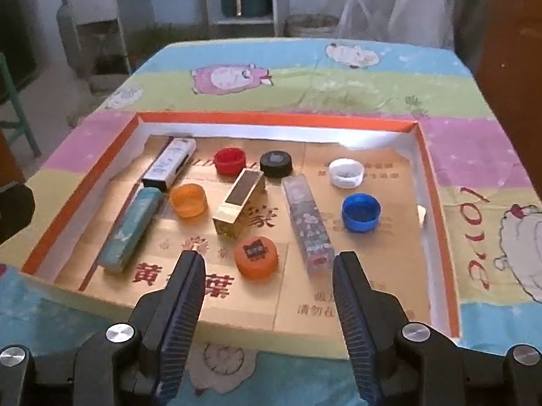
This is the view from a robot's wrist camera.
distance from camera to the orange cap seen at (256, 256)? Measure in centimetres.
25.5
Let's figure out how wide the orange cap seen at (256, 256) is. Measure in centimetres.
2.9
